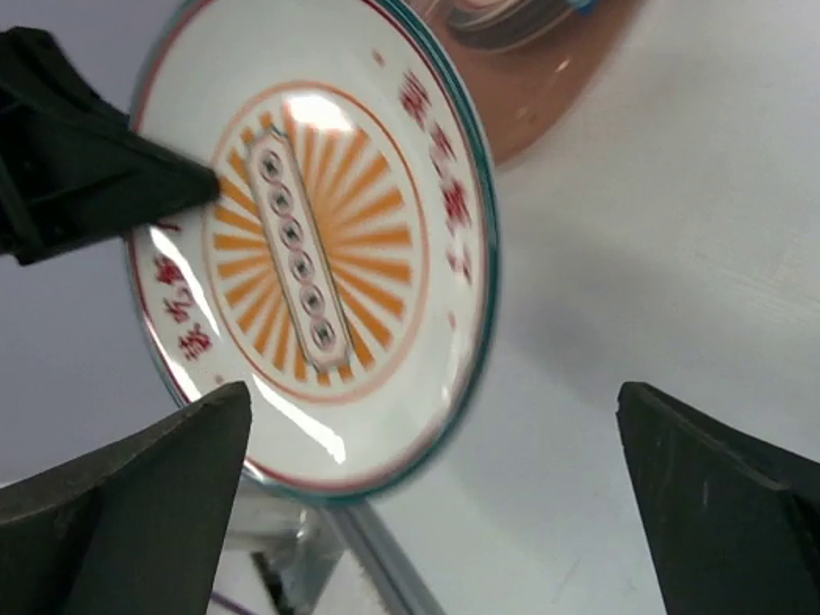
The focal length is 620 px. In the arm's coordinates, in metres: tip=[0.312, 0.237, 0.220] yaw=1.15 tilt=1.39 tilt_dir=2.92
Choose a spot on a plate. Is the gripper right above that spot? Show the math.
Plate: at (332, 285)
Going straight down, the gripper lands at: (796, 491)
Offset right in the picture ~ -0.079 m
Offset up in the picture ~ 0.069 m
Picture right, in the arm's axes = (cos(yaw), sin(yaw)) = (cos(1.15), sin(1.15)) = (0.408, 0.913)
Picture up, in the arm's axes = (-sin(yaw), cos(yaw)) = (-0.913, 0.408)
Move = offset right * picture right + offset up * picture up = -0.079 * (0.408, 0.913) + 0.069 * (-0.913, 0.408) = (-0.095, -0.044) m
New position = tip + move = (0.312, 0.237) + (-0.095, -0.044) = (0.217, 0.193) m
Length of the move = sqrt((-0.095)**2 + (-0.044)**2) = 0.105 m
Lined up (within 0.02 m)? 0.105 >= 0.02, so no
